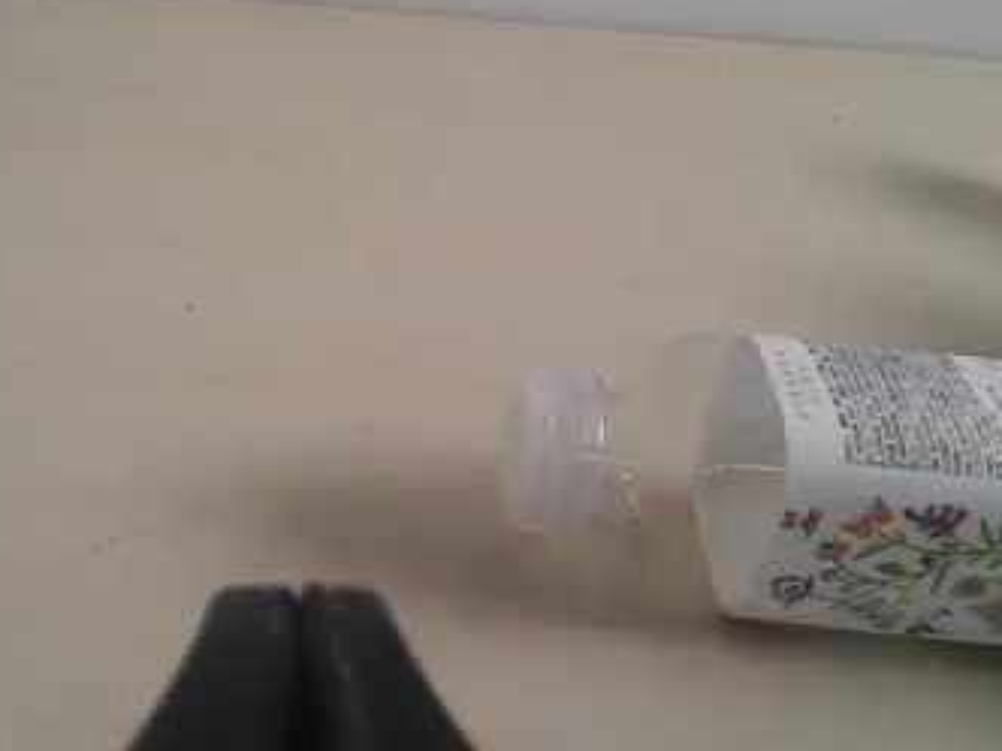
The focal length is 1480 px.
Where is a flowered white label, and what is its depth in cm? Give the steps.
Location: (967, 499)
Edge pixels: (966, 644), (995, 359)
Span in pixels = sqrt((995 - 966)^2 + (644 - 359)^2) = 286 px
Physical span ≈ 6.9 cm
Depth = focal length * physical span / span in pixels = 1480 * 6.9 / 286 = 35.7 cm
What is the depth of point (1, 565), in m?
0.363
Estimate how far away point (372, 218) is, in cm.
52.0
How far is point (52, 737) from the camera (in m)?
0.323
